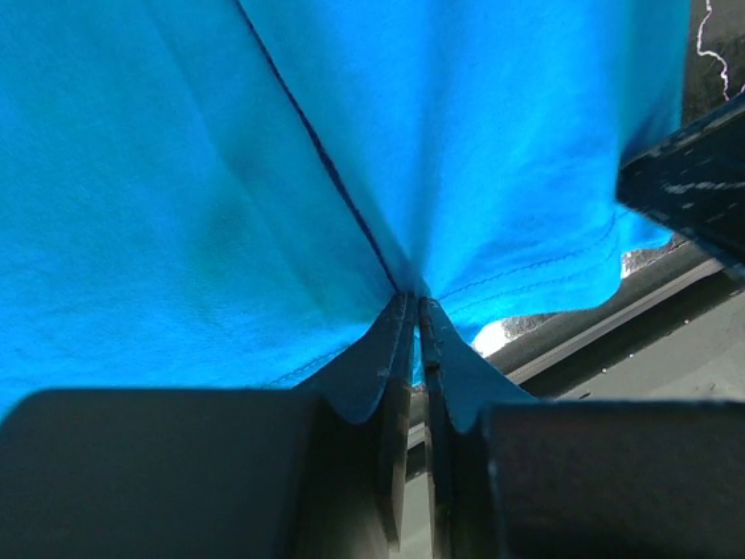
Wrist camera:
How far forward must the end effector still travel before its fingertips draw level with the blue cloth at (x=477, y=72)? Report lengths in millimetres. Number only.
25
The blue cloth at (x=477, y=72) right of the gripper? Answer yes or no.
yes
